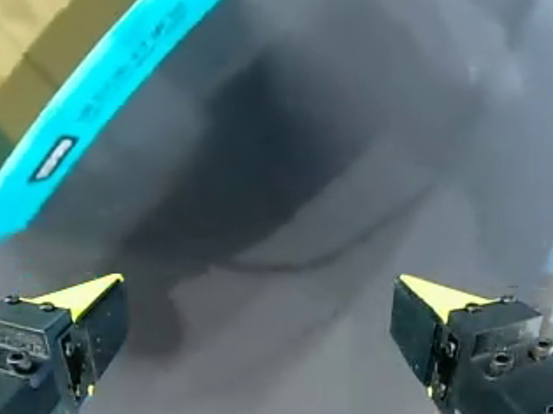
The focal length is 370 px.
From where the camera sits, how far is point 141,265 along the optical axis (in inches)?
14.96

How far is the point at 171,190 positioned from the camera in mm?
376

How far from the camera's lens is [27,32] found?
310 mm

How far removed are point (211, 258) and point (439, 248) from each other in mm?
289

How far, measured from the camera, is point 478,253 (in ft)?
1.551

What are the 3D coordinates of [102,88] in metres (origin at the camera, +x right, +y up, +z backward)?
(-0.143, 0.093, -0.270)

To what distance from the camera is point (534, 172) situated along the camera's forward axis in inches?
19.03

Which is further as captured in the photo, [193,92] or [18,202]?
[193,92]

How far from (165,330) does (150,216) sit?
13.4cm

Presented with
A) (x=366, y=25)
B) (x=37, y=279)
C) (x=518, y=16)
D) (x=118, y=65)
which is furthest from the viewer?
(x=518, y=16)

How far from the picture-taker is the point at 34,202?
12.50 inches

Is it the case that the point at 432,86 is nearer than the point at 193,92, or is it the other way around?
the point at 193,92

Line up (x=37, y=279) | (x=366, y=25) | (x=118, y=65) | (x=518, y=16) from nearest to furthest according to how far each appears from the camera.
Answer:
(x=118, y=65) < (x=37, y=279) < (x=366, y=25) < (x=518, y=16)

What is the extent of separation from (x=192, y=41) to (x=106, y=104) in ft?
0.388

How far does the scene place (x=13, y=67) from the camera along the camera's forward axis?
31.3 centimetres

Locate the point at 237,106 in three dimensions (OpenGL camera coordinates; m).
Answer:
(-0.040, 0.105, -0.378)

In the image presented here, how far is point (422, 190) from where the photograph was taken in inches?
17.23

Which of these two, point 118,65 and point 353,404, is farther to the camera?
point 353,404

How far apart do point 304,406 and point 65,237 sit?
1.189ft

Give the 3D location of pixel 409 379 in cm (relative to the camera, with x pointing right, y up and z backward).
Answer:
(19.3, -26.0, -48.0)

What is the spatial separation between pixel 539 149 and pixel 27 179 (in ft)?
2.189

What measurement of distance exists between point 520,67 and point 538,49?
6.9cm

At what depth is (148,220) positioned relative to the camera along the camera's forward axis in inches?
14.76
